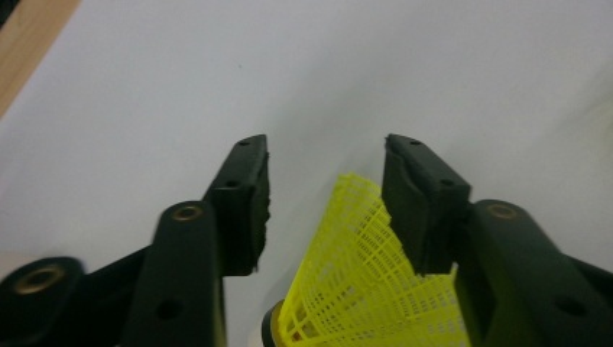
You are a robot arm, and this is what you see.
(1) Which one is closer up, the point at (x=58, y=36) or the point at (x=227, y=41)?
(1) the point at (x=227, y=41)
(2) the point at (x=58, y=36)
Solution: (1)
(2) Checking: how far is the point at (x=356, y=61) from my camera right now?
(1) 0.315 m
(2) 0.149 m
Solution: (2)
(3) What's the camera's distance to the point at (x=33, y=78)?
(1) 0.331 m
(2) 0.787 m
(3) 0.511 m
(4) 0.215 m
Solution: (4)
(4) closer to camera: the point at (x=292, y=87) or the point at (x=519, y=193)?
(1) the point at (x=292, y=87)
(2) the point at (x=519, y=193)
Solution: (2)
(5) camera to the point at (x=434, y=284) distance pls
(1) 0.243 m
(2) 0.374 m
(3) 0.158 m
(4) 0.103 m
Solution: (4)
